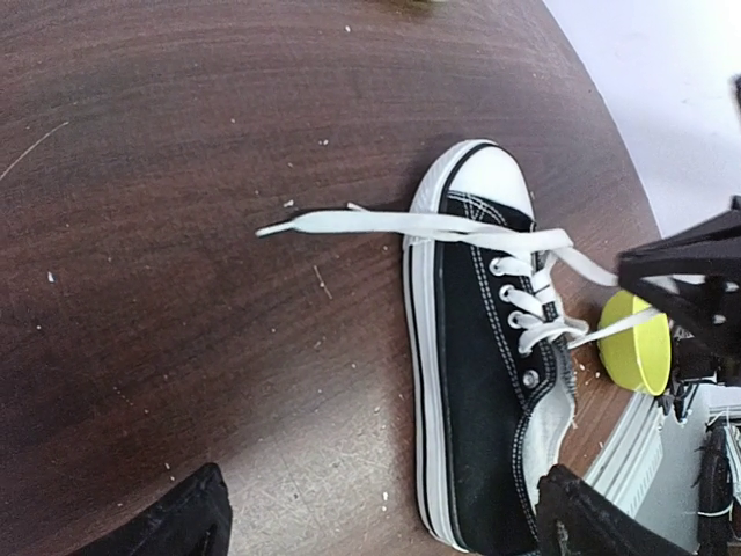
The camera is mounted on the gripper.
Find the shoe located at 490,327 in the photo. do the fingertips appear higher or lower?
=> lower
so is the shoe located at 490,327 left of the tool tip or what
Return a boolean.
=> false
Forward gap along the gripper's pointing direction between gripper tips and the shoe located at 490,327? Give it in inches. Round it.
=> 4 inches
